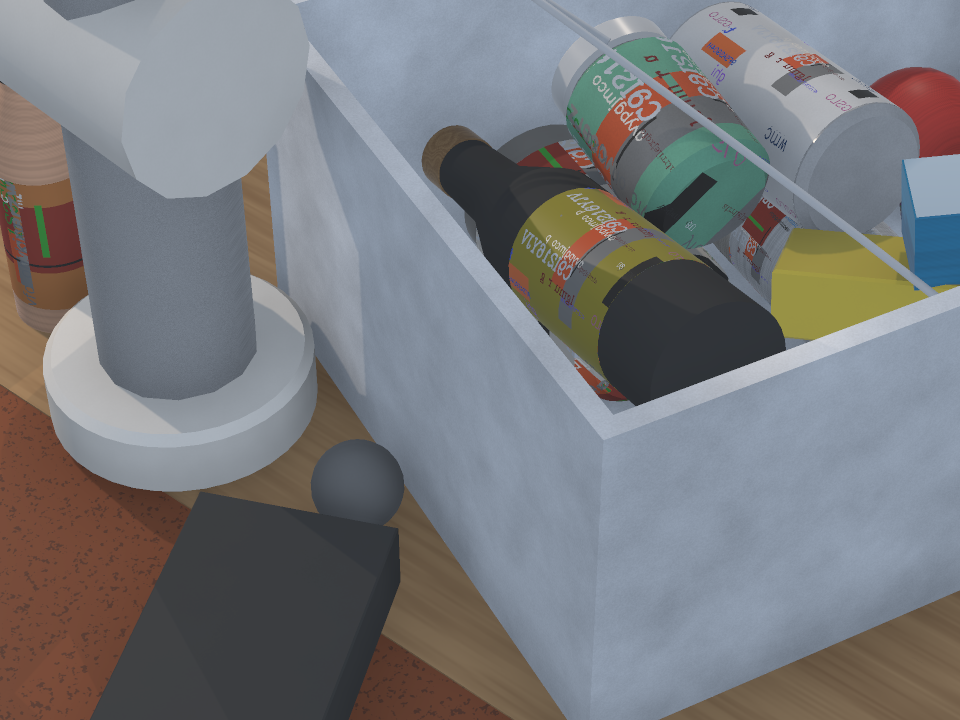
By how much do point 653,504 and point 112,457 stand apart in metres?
0.279

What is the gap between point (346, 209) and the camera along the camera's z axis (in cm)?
92.0

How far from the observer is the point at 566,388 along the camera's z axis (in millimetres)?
767

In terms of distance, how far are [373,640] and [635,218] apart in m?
0.200

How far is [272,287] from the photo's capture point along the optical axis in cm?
101.4

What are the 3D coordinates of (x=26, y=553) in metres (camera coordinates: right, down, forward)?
(-0.193, 0.082, 0.942)

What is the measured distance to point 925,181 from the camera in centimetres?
89.2

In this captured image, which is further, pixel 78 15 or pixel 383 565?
pixel 383 565

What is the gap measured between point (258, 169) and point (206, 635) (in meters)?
0.342

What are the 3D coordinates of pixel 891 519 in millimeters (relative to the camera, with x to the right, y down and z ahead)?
(161, 62, 865)

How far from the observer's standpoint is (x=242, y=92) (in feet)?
2.813

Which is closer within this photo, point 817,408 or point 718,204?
point 817,408

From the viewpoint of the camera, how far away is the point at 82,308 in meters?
1.004

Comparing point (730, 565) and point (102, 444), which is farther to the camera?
point (102, 444)

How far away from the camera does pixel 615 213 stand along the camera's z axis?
889 millimetres

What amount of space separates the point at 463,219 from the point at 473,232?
3.4cm

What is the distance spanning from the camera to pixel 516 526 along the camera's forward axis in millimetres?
855
